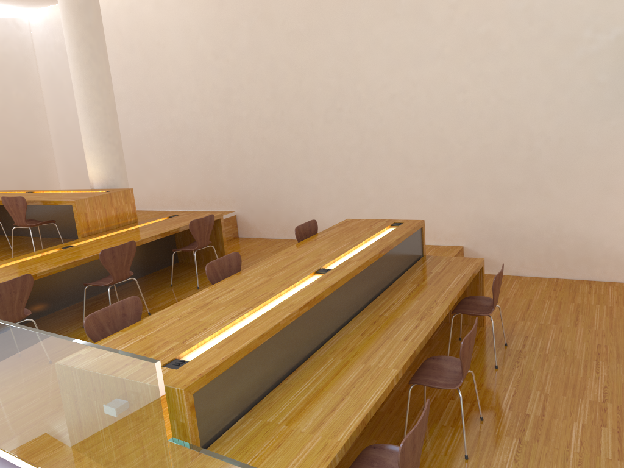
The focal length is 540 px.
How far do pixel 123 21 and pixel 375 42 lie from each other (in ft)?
12.8

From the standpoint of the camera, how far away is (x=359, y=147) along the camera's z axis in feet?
21.3

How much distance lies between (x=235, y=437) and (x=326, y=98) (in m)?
4.94

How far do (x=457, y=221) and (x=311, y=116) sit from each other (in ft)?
7.19

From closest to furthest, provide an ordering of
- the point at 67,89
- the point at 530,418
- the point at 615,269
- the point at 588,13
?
1. the point at 530,418
2. the point at 588,13
3. the point at 615,269
4. the point at 67,89

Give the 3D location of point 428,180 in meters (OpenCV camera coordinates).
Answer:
(1.33, -0.62, 6.17)

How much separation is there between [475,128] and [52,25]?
6745mm

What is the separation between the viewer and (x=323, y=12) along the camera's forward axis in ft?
20.7

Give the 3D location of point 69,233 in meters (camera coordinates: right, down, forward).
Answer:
(-2.96, 0.00, 6.60)

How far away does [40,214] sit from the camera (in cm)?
679

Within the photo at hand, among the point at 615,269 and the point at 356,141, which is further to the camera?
the point at 356,141

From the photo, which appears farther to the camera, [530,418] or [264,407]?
[530,418]

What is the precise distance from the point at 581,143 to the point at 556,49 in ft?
3.11

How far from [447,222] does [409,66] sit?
1.79 meters

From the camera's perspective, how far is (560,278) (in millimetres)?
5723

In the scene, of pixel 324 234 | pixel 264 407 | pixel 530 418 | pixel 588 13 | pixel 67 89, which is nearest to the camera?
pixel 264 407

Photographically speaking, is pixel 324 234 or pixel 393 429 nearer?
pixel 393 429

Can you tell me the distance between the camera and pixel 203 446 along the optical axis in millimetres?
2251

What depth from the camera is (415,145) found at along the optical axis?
6147mm

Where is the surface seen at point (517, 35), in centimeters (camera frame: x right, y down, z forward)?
(205, -199, 540)

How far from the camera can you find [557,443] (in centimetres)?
304

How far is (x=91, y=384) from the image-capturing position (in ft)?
7.39

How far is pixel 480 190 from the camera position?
5920 millimetres
